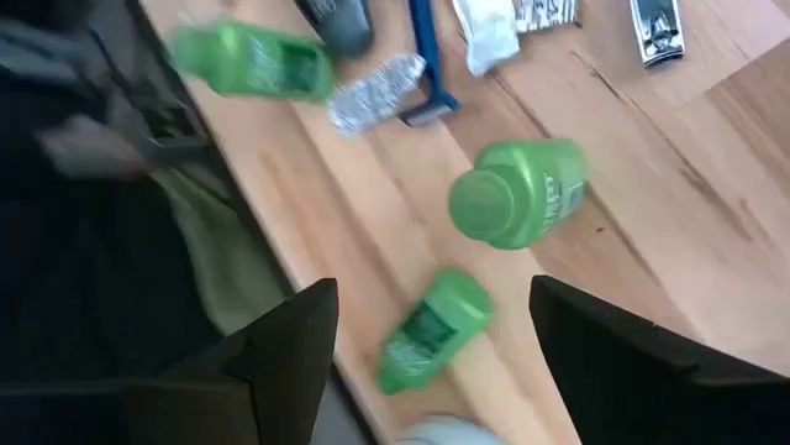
- the small green bottle seen at (251, 61) distance from lens (centimetres): 21
- end effector lateral offset to the small green bottle seen at (251, 61) (centimetres): left by 9
- required vertical TCP shift to the small green bottle seen at (251, 61), wrist frame (centimetres): up by 6
